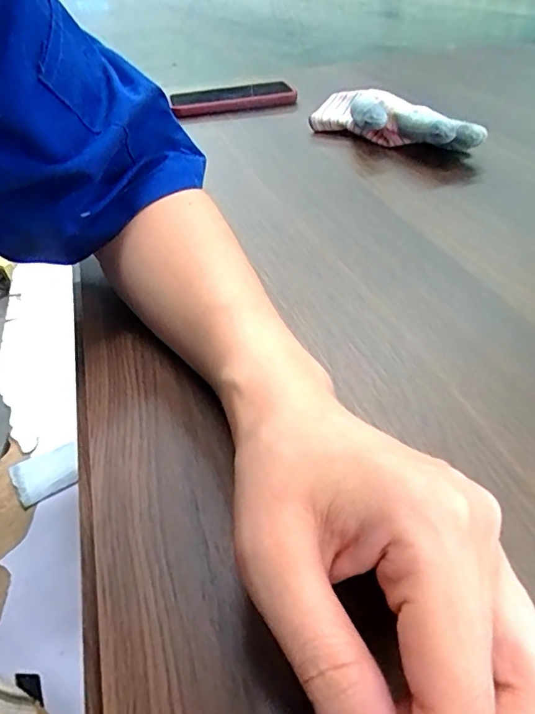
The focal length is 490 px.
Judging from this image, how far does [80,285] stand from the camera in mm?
357

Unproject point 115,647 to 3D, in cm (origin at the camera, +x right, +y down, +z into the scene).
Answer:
(-5.1, 9.7, 16.4)

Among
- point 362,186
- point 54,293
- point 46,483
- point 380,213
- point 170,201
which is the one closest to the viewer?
point 170,201

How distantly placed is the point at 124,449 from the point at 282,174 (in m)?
0.33

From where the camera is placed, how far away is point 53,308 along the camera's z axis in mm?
788

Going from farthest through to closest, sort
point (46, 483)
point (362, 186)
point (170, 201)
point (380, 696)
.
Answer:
point (46, 483)
point (362, 186)
point (170, 201)
point (380, 696)

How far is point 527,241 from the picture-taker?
344mm

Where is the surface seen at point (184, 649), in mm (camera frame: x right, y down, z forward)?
(-27, 96, 162)

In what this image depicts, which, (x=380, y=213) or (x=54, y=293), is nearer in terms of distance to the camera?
(x=380, y=213)

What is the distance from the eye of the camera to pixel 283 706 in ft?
0.49

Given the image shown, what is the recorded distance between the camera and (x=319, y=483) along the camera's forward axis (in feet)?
0.45

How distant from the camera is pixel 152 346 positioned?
0.926 ft

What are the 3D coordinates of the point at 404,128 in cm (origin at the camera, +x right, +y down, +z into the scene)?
(13.0, -21.7, 46.9)

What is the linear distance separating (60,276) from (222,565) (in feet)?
2.39

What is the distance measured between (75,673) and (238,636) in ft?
0.99

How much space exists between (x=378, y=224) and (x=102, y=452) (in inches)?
10.59

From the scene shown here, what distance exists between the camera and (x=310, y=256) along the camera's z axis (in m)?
0.34

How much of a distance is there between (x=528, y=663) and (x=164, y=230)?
0.762 feet

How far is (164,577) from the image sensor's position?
0.18 metres

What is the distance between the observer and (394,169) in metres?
0.46

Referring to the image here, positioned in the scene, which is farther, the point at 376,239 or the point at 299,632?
the point at 376,239

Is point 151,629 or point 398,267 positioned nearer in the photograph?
point 151,629

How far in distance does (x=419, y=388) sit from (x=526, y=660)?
0.13 m
